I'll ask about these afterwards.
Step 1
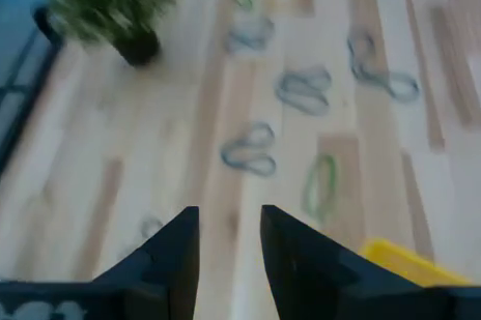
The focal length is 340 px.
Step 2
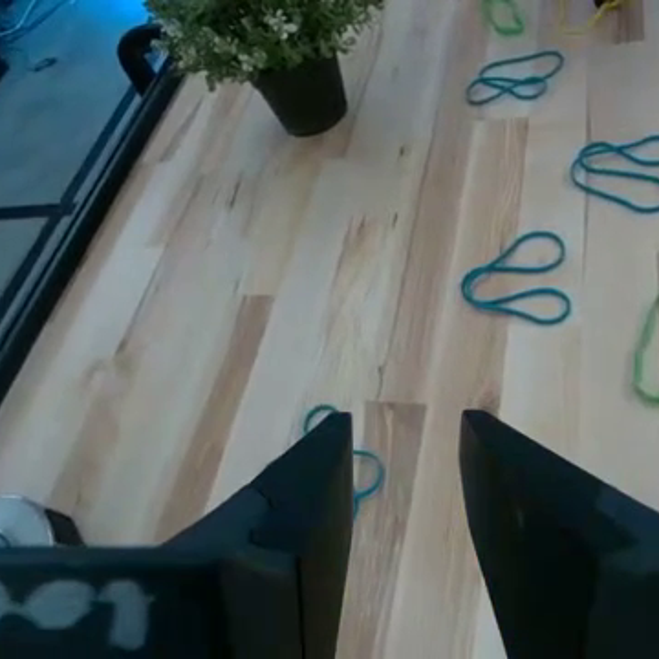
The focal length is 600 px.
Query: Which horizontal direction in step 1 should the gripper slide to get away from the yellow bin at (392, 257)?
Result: left
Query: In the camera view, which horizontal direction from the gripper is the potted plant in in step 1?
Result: left
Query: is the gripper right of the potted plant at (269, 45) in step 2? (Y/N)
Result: Y
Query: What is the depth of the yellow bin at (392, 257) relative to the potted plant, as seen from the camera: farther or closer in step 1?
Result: closer
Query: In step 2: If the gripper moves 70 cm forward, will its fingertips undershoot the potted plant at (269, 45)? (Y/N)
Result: N
